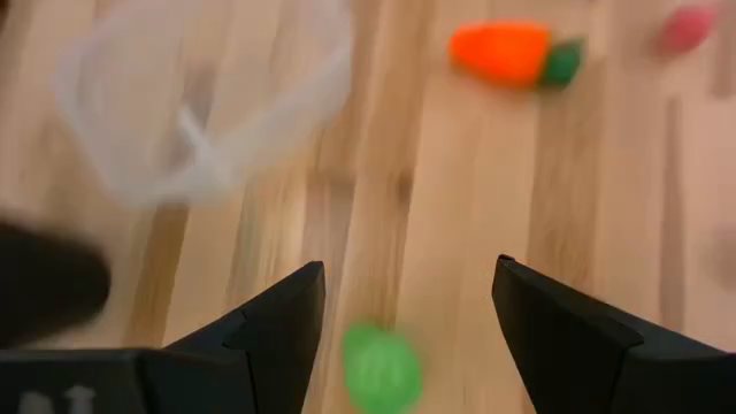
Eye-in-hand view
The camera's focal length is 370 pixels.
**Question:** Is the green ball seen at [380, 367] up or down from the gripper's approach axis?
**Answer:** Down.

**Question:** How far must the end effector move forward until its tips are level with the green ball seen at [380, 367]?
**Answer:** 3.4in forward.

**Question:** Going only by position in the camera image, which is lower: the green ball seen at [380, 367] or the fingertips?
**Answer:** The green ball seen at [380, 367].

